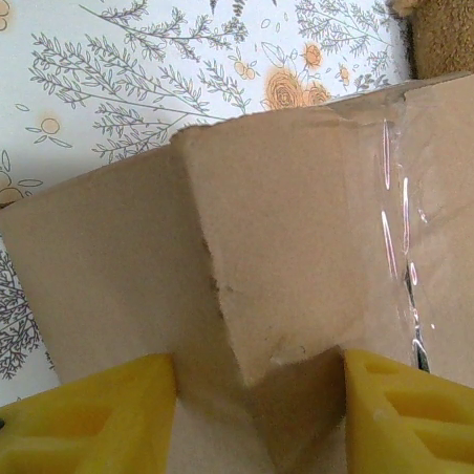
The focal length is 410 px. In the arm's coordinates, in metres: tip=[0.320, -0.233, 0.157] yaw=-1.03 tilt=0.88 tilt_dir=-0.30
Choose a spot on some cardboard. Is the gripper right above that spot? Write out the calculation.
Cardboard: pixel (252, 248)
Spot straight below the gripper: (250, 372)
Offset right in the image ~ -0.012 m
Offset up in the image ~ 0.028 m
Image right, in the arm's axes = (cos(yaw), sin(yaw)) = (cos(-1.03), sin(-1.03)) = (0.515, -0.857)
Image up, in the arm's axes = (-sin(yaw), cos(yaw)) = (0.857, 0.515)
Move = offset right * image right + offset up * image up = -0.012 * (0.515, -0.857) + 0.028 * (0.857, 0.515) = (0.018, 0.025) m
Goal = tip + move = (0.320, -0.233) + (0.018, 0.025) = (0.338, -0.208) m
Distance to move = sqrt(0.018**2 + 0.025**2) = 0.031 m
Lined up (within 0.02 m)? 0.031 >= 0.02, so no
